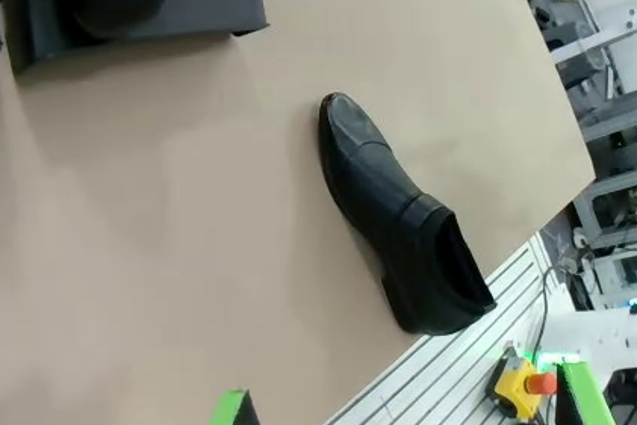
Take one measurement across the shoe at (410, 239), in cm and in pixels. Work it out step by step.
Real size ≈ 26.9 cm
Edge pixels: (334, 94), (458, 330)
Apparent size = √((458 − 334)² + (330 − 94)²) = 267 px
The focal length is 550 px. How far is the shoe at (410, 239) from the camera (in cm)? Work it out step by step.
Depth = focal length × real size ÷ apparent size = 550 × 26.9 ÷ 267 = 55.4 cm
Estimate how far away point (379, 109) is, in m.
0.630
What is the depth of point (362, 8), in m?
0.644
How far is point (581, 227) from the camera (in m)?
2.996
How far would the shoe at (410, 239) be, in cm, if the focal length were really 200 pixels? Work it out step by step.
Depth = focal length × real size ÷ apparent size = 200 × 26.9 ÷ 267 = 20.1 cm
